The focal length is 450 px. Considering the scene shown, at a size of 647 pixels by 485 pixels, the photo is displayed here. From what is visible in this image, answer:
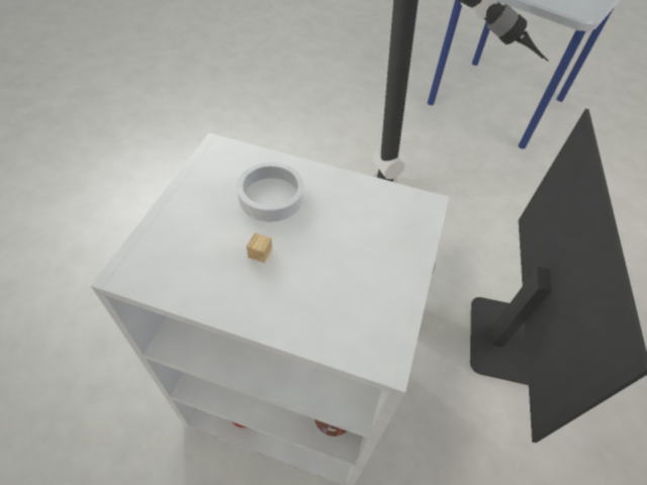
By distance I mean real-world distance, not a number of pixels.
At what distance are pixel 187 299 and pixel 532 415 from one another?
73.2 cm

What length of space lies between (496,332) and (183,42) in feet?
5.576

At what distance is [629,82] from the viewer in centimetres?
193.1

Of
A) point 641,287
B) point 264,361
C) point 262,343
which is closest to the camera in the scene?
point 262,343

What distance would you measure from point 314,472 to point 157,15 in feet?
6.658

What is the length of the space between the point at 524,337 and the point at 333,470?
58.3 cm

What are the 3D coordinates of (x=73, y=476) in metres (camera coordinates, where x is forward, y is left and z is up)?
(0.926, 0.510, -0.477)

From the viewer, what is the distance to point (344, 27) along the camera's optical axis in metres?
2.091

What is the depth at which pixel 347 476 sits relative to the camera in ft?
3.077

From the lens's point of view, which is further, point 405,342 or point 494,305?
point 494,305

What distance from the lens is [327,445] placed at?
79.7cm

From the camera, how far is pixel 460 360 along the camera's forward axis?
112.2 cm

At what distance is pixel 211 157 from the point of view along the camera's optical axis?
0.686 metres

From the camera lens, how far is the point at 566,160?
3.233 ft

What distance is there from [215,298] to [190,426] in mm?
579

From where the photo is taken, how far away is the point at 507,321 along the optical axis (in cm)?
106.7

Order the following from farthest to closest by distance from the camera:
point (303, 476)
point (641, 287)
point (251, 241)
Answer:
point (641, 287)
point (303, 476)
point (251, 241)

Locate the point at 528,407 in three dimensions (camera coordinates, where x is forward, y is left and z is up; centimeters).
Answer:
(105.9, -47.7, -38.5)

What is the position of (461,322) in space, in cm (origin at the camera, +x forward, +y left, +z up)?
(118.6, -36.0, -21.0)

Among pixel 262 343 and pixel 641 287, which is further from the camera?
pixel 641 287

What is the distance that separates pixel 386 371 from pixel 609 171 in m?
1.476

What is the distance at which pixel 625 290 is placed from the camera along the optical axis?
0.673 m
